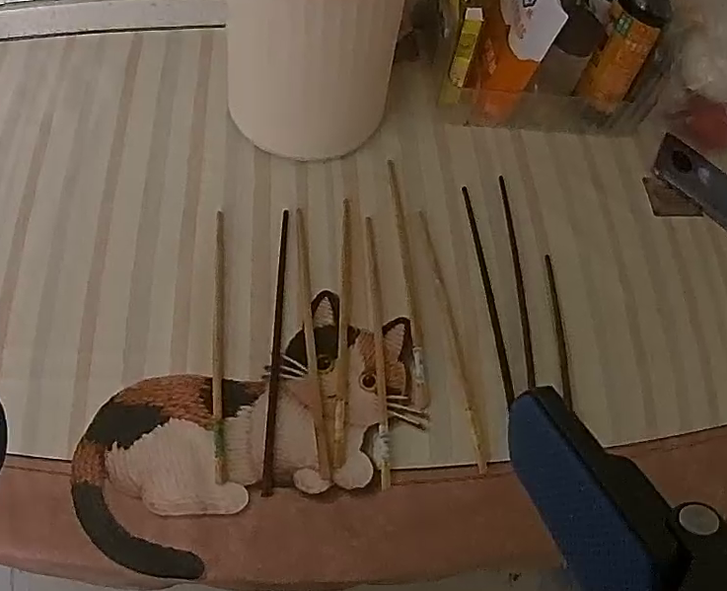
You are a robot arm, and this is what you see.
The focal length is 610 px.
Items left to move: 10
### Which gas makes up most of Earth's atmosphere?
Nitrogen

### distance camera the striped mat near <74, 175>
The striped mat near <74, 175> sits about 496 mm away.

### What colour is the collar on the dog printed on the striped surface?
The printed animal is a calico cat, not a dog, and no collar can be seen on it.

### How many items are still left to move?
10 items

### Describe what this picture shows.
Light and dark chopsticks lie on a striped surface with a printed calico cat, with a pale cylindrical container and a clear bin of packages behind them and a blue and black gripper at the lower right.

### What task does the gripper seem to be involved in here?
It seems to be sorting or gathering the chopsticks laid out on the table.

